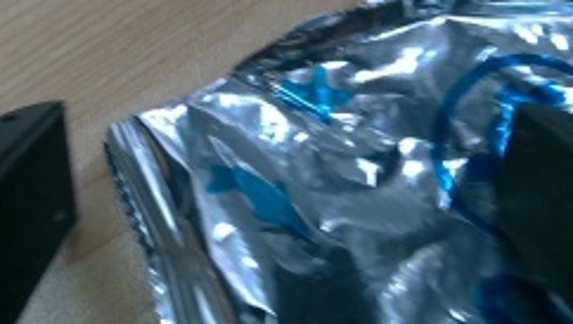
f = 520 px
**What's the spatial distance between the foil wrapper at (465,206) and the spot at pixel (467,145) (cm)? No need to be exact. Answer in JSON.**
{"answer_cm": 1}

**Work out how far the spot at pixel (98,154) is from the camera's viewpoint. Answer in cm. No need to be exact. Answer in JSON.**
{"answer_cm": 11}

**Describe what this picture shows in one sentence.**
A crumpled, shiny silver foil wrapper with blue markings lies on a light wood-grain surface, with dark gripper fingers at the left and right edges.

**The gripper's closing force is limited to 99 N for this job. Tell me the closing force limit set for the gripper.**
The gripper's closing force limit is 99 N.

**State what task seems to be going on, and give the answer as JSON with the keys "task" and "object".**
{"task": "gripper positioned around an item, apparently to pick it up or having just released it", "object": "silver foil wrapper with blue markings"}

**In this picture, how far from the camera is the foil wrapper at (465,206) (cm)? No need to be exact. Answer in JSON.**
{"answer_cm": 9}

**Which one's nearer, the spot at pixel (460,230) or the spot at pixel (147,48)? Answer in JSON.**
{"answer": "spot at pixel (460,230)"}

